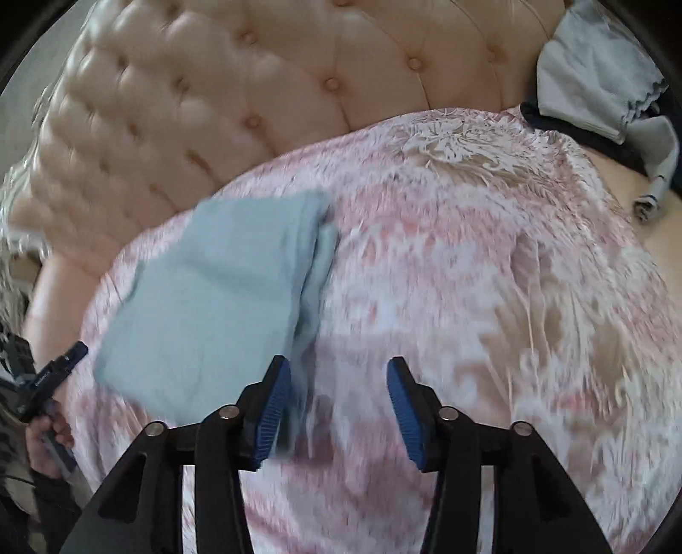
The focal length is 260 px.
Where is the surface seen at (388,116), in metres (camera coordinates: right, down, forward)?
(0.086, -0.296, 0.363)

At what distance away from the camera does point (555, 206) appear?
0.180 metres

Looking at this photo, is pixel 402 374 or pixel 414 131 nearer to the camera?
pixel 402 374

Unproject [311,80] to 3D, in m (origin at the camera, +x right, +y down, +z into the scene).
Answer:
(-0.039, -0.326, 0.304)

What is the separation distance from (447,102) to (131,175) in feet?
2.080

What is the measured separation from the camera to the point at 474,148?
250 mm

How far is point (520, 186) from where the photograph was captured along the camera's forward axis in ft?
0.668

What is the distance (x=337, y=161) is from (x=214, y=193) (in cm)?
30.4

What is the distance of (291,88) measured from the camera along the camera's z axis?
31.3 centimetres

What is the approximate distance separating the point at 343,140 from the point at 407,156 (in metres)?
0.127

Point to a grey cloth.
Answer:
[597,73]

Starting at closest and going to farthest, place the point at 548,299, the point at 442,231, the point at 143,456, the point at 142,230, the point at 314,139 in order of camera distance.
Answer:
the point at 143,456 → the point at 548,299 → the point at 442,231 → the point at 314,139 → the point at 142,230

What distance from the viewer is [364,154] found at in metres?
0.310

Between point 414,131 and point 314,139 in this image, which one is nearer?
point 414,131

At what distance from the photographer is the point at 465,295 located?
0.172 metres

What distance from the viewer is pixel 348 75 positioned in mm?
300

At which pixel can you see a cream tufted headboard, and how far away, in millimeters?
(255, 94), 315 millimeters

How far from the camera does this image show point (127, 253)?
55.9 centimetres

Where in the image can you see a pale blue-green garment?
(212, 298)

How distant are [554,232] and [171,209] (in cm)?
67.7
